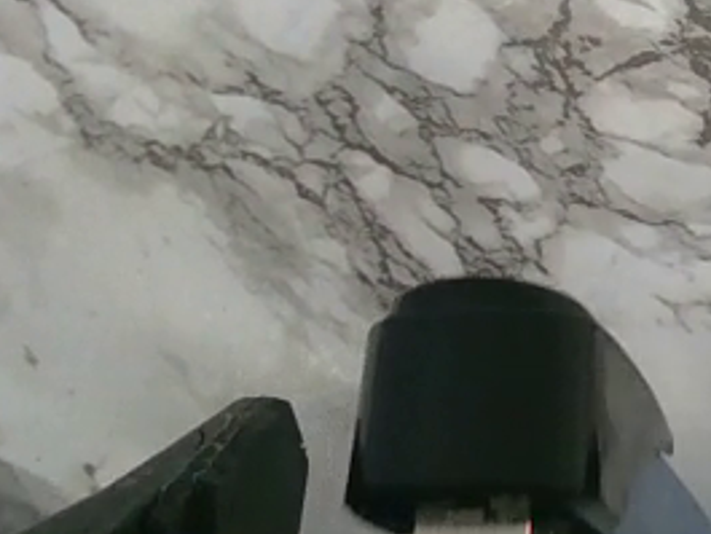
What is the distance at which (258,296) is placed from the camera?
0.29 meters

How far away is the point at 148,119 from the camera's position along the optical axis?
0.30 m

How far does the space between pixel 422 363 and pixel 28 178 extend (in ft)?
0.73

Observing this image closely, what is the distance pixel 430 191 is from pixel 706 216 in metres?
0.07

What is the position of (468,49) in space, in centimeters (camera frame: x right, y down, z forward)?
(2.7, -5.0, 26.8)

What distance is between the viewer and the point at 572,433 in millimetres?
117

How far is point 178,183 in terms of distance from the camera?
0.988ft

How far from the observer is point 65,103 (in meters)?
0.31

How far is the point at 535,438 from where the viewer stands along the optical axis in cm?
11.4

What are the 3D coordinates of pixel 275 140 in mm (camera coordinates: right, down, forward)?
(-18, -30, 290)

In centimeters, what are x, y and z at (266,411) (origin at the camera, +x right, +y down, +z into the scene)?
(-1.0, 1.7, 14.2)

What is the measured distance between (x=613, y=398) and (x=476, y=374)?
0.02 m

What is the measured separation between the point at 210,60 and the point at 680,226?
122mm

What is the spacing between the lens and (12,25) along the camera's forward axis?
1.046 ft

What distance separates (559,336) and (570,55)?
15.0cm

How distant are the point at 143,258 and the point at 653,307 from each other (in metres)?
0.13

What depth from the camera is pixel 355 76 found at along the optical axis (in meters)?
0.28

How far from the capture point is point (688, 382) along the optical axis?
250mm
